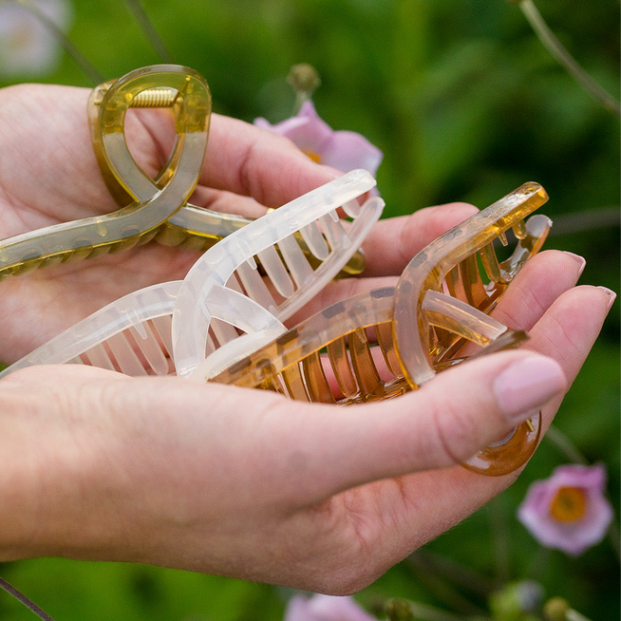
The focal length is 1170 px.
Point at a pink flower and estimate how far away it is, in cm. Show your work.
Location: (327, 141)
Opposite edges: (260, 117), (380, 163)
Span in pixels = √((380 − 260)² + (163 − 117)²) = 129 px
True span ≈ 3.9 cm
Depth = focal length × true span / span in pixels = 1170 × 3.9 / 129 = 35.4 cm
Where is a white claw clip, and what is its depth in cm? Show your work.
Location: (225, 292)
Opposite edges: (0, 375), (382, 204)
Span in pixels = √((382 − 0)² + (375 − 204)²) = 419 px
True span ≈ 10.9 cm
Depth = focal length × true span / span in pixels = 1170 × 10.9 / 419 = 30.4 cm
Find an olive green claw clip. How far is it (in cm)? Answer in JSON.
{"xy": [127, 187], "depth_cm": 32.2}
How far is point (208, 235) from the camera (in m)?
0.326
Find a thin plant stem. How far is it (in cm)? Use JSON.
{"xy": [60, 37], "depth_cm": 36.6}
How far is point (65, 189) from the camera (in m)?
0.335
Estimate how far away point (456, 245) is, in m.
0.286
